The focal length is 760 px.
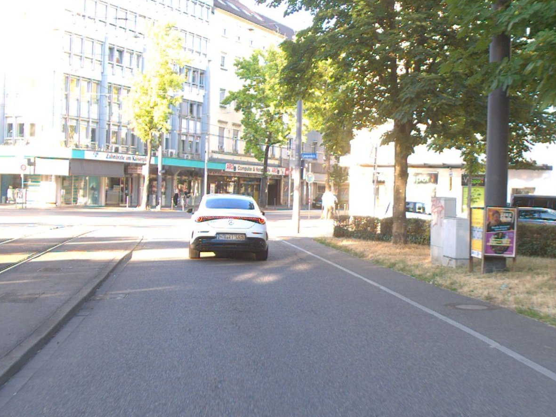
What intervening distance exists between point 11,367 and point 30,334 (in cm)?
144

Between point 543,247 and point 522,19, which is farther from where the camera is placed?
point 543,247

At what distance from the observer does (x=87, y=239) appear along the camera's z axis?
22.2 metres

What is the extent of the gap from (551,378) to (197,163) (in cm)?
6159

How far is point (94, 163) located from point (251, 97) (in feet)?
66.7

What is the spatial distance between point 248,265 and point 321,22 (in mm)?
7407

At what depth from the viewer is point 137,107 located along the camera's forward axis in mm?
59101

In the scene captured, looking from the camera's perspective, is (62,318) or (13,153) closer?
(62,318)

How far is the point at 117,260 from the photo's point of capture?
634 inches

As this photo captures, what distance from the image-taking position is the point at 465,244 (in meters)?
15.0

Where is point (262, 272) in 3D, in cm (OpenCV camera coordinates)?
(-28, 117, 1472)

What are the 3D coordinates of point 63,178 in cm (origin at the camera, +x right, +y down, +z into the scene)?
(-1554, -207, 5612)

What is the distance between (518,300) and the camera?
35.2ft

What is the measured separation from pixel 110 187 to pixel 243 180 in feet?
50.9

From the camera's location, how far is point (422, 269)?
1496 centimetres

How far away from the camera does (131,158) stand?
194ft

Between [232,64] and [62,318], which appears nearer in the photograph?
[62,318]

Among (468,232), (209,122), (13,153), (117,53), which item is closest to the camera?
(468,232)

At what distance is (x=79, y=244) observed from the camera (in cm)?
2044

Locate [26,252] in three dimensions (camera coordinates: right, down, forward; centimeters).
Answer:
(-568, 95, 1753)

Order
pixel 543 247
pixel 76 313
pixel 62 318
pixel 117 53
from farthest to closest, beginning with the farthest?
pixel 117 53 > pixel 543 247 > pixel 76 313 > pixel 62 318

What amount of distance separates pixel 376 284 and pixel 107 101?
50081mm

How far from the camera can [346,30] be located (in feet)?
69.0
